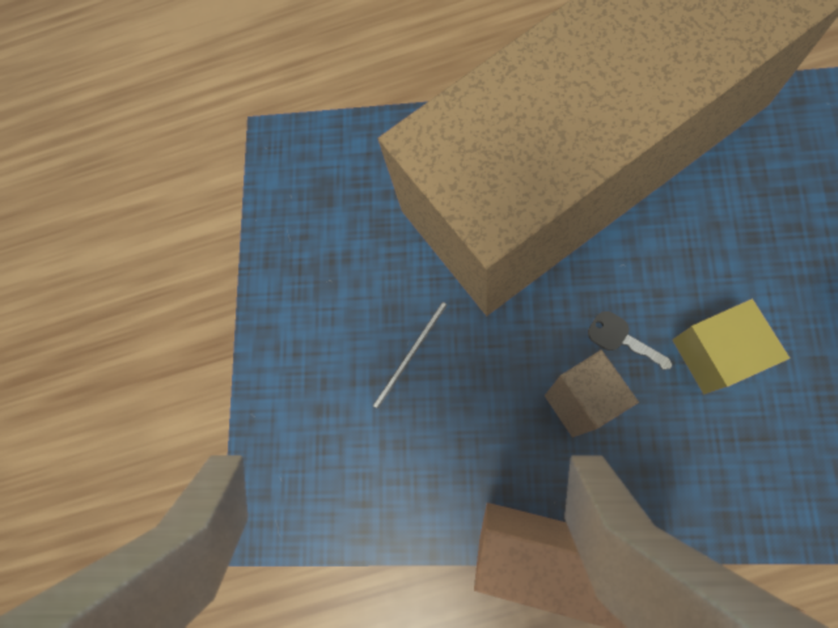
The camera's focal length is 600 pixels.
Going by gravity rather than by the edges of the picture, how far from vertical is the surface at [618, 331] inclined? 89°
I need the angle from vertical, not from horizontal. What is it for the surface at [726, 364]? 90°
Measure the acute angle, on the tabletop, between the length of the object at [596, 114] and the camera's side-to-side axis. 36°
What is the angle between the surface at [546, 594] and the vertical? 90°
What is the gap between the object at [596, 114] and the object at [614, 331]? 35 millimeters
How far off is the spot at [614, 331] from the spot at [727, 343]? 54 millimeters
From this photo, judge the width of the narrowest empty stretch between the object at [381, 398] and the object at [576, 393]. 69 millimeters
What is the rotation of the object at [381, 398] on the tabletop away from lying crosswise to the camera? 56°
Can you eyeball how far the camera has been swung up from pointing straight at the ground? 16°
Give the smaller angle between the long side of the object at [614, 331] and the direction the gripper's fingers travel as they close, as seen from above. 34°
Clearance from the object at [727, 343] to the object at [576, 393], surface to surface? 50 millimeters
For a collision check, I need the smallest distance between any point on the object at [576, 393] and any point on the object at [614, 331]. 20 millimeters
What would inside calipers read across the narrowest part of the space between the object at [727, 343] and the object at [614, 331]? 7 millimeters
